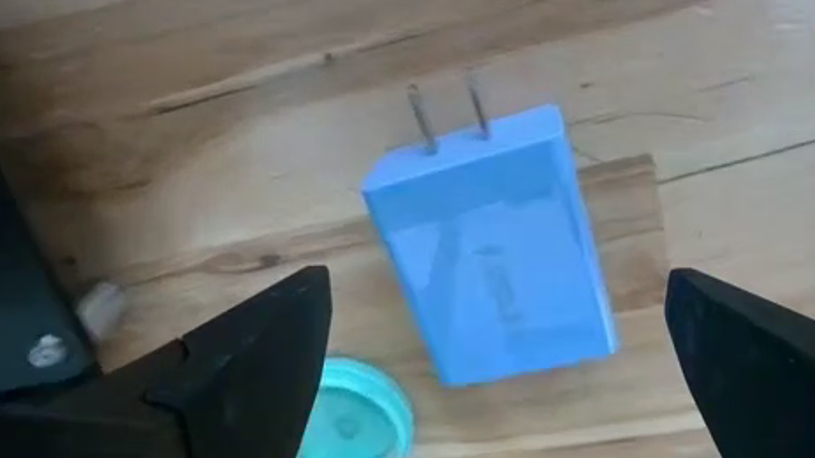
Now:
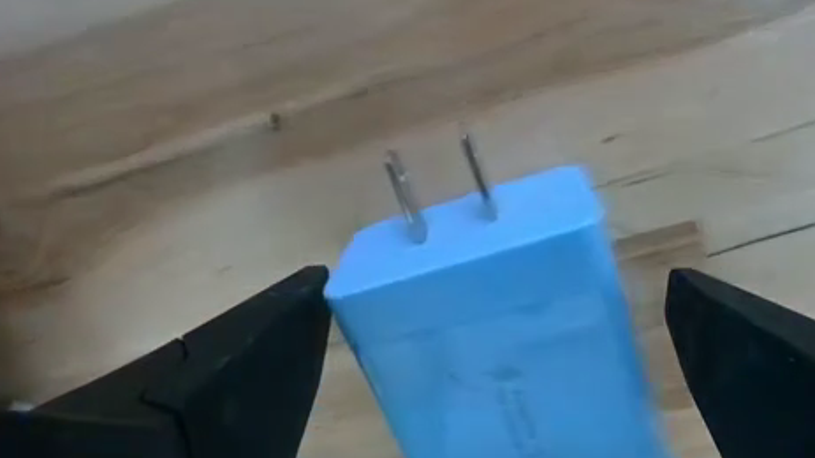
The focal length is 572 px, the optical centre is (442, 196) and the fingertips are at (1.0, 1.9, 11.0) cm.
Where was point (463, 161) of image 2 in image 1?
[469, 99]
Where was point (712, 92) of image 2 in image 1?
[662, 52]
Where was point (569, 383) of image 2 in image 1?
[538, 261]
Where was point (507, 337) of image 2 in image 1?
[495, 222]
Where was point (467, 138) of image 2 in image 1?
[473, 80]
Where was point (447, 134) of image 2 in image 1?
[458, 77]
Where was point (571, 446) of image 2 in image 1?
[537, 311]
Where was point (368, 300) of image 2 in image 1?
[393, 195]
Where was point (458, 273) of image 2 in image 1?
[462, 172]
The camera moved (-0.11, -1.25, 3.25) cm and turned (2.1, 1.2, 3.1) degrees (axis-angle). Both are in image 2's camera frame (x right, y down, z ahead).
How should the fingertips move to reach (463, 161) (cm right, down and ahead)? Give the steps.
Same point in image 1: (469, 99)
Lens distortion: small
Without the rotation = (469, 99) rotated by (-2.1, -1.2, -3.1) degrees = (452, 120)
Shift in y = 120 - 161 = -41 px
Pixels from centre = 120 - 196 = -76 px
Depth = (focal length · move down - pixels from centre · move ahead) / shift = (572 · (-1.25) - (-76) · 3.25) / (-41) = (-715 - (-247)) / (-41) = -468 / (-41) = 11.4 cm
Right of the camera = (x - centre x) · depth / focal length = (463 - 442) · 11.4 / 572 = 0.4 cm
Down from the camera = (y - centre y) · depth / focal length = (161 - 196) · 11.4 / 572 = -0.7 cm
From the fingertips = (right, down, depth) - fingertips = (0.4, -0.7, 11.4) - (1.0, 1.9, 11.0) = (-0.6, -2.6, 0.4) cm
Would closing now pinch that exact spot? no
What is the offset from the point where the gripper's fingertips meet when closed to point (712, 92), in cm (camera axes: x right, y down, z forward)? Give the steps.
Same point in image 1: (662, 52)
Lens distortion: small
Without the rotation = (662, 52) rotated by (-2.1, -1.2, -3.1) degrees = (639, 64)
Shift in x = 639 - 712 = -73 px
Pixels from centre = 639 - 442 = 197 px
Depth = (focal length · move right - pixels from centre · move ahead) / shift = (572 · (-0.11) - 197 · 3.25) / (-73) = (-62.92 - 640.25) / (-73) = -703.17 / (-73) = 9.6 cm
Right of the camera = (x - centre x) · depth / focal length = (712 - 442) · 9.6 / 572 = 4.5 cm
Down from the camera = (y - centre y) · depth / focal length = (92 - 196) · 9.6 / 572 = -1.7 cm
From the fingertips = (right, down, depth) - fingertips = (4.5, -1.7, 9.6) - (1.0, 1.9, 11.0) = (3.5, -3.6, -1.4) cm
Would closing now pinch that exact spot? no
